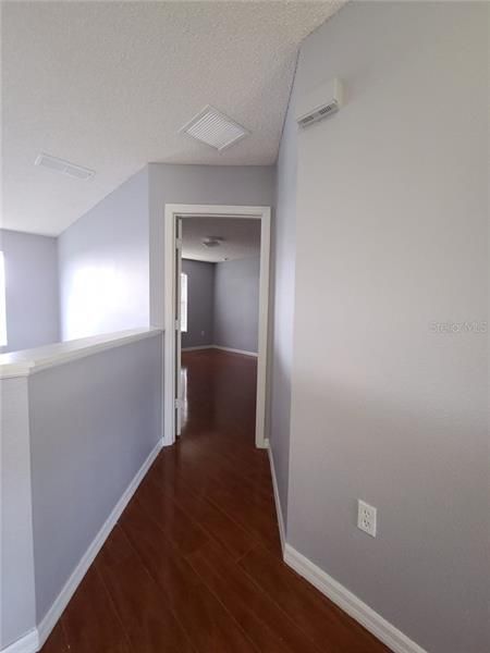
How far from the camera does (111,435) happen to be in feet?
4.74

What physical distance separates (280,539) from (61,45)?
8.81 ft

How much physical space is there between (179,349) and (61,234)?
3206mm

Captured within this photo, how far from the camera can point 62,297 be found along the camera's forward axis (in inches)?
154

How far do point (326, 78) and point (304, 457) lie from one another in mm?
1656

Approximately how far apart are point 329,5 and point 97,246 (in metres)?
2.87

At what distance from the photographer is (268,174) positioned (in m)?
2.16

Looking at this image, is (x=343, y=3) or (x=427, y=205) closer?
(x=427, y=205)

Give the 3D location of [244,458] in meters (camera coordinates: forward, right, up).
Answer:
(2.14, 0.00, -1.11)

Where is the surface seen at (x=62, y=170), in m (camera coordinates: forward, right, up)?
(2.25, -1.60, 1.37)

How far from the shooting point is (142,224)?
226 centimetres

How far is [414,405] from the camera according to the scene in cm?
87

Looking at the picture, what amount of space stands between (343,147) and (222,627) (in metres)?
1.94

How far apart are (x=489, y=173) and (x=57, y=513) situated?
188 centimetres

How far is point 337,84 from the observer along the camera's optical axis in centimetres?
100

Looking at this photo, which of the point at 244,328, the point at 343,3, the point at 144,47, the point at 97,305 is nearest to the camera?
the point at 343,3

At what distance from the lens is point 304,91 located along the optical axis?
1163mm

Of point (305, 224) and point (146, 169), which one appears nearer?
point (305, 224)

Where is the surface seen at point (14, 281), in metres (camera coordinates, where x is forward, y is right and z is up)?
(3.87, -3.49, 0.68)

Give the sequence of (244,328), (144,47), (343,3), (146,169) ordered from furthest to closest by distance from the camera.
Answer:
(244,328) > (146,169) > (144,47) > (343,3)

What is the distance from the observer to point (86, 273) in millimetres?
3244

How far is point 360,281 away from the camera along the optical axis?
990 millimetres

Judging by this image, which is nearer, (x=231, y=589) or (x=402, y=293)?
(x=402, y=293)
